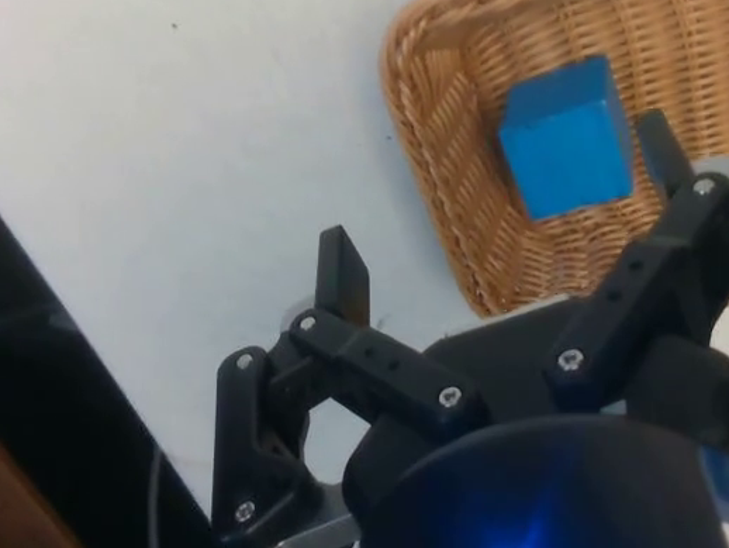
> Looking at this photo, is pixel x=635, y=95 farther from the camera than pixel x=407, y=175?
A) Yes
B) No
B
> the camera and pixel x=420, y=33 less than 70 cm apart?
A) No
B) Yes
B
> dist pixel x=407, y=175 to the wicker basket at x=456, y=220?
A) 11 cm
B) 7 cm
B
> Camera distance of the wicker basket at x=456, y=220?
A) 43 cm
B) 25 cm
A
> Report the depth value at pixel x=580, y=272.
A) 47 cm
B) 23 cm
A
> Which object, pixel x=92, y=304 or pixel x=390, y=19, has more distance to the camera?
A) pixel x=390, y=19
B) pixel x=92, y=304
B
